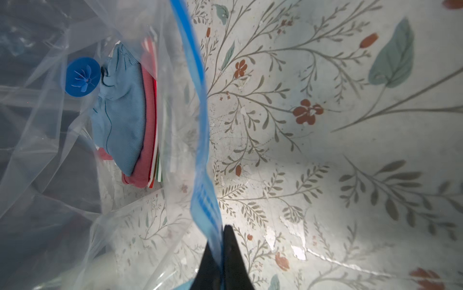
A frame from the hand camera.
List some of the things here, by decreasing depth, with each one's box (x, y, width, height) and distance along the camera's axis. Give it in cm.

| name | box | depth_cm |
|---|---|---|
| blue folded cloth | [91, 44, 55, 132] | 25.5 |
| red folded cloth | [122, 54, 34, 134] | 23.1 |

